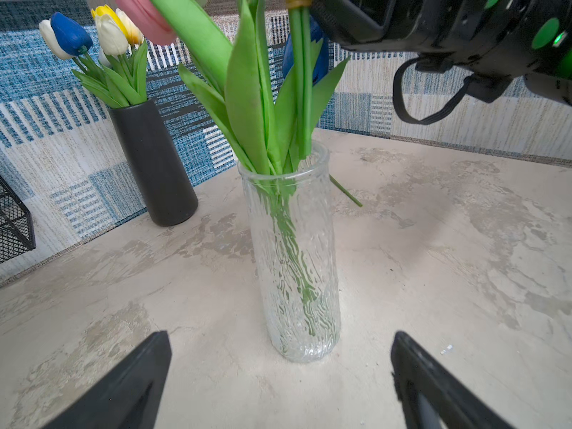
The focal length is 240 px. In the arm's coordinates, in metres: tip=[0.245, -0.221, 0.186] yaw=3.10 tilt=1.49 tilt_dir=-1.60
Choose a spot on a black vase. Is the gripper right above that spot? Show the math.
Black vase: at (154, 167)
Going straight down, the gripper lands: below the image
Error right in the image ≈ -0.221 m
Error up in the image ≈ 0.343 m
Image right, in the arm's axes = (cos(yaw), sin(yaw)) = (cos(3.10), sin(3.10)) = (-0.999, 0.042)
Image up, in the arm's axes = (-sin(yaw), cos(yaw)) = (-0.042, -0.999)
Move = error right × image right + error up × image up = -0.221 × (-0.999, 0.042) + 0.343 × (-0.042, -0.999) = (0.206, -0.352) m
New position = tip + move = (0.245, -0.221) + (0.206, -0.352) = (0.451, -0.573) m
Length of the move = √(0.206² + (-0.352)²) = 0.408 m
Lined up (within 0.02 m)? 0.408 ≥ 0.02, so no
